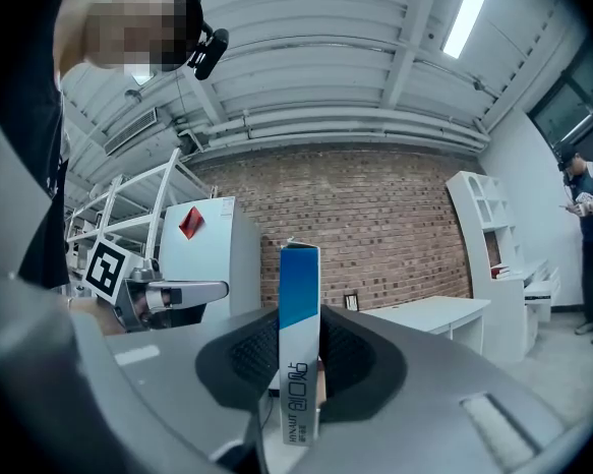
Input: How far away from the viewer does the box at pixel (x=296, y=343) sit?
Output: about 0.09m
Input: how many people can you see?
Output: There are two people in view.
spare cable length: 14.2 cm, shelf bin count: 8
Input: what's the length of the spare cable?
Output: The spare cable is 14.2 cm long.
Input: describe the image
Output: A gripper with black fingers holds a slim blue and white carton in a room with a brick back wall, while one person stands close on the left and another stands far off on the right.
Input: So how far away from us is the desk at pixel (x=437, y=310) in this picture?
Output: about 0.73m
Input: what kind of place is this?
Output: It's an indoor workspace with a brick wall, white furniture and exposed ceiling pipes.
